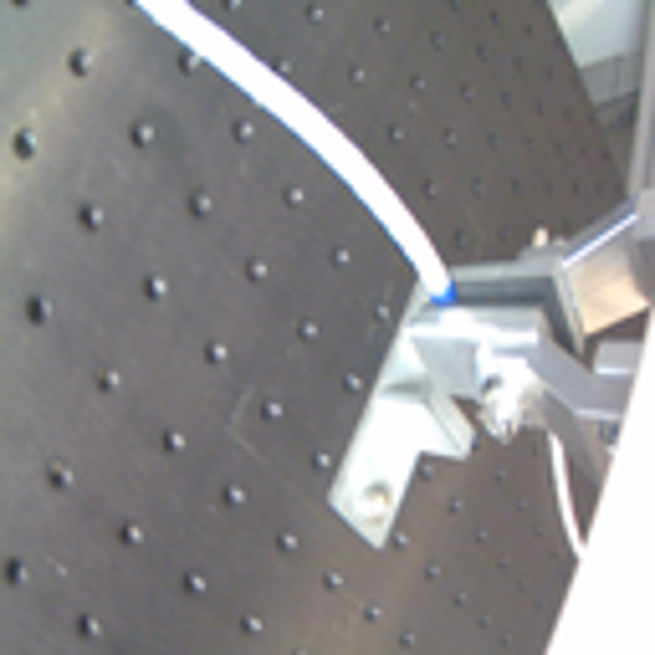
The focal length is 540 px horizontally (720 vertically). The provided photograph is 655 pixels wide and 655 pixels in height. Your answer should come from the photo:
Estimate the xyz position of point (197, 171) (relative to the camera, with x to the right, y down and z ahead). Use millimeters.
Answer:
(-38, -35, 158)

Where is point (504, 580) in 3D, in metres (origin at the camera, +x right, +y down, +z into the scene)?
(0.091, 0.096, 0.249)

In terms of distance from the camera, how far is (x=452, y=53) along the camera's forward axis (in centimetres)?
23.1

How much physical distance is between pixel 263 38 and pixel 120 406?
0.102m

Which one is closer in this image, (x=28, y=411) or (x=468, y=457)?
(x=28, y=411)

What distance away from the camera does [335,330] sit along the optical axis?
18.8 cm

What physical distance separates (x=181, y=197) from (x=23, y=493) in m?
0.079

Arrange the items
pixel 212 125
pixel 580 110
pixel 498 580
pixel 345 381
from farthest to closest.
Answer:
pixel 580 110 → pixel 498 580 → pixel 345 381 → pixel 212 125

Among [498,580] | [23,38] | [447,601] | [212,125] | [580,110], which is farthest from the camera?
[580,110]

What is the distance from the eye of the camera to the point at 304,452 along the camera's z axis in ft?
0.590

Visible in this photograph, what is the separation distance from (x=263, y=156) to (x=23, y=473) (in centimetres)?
10.4

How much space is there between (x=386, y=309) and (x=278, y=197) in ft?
0.180

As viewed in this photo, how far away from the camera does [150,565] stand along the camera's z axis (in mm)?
147

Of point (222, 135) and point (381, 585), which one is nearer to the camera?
point (222, 135)

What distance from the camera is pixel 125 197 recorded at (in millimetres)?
145

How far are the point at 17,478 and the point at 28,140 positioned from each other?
6.9 cm

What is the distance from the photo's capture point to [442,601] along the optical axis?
0.221 metres

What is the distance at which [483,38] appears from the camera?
246mm

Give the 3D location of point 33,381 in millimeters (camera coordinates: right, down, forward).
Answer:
(-77, 11, 129)

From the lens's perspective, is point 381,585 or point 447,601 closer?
point 381,585

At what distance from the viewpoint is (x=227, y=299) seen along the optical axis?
0.164 m

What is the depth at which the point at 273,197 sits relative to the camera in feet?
0.573
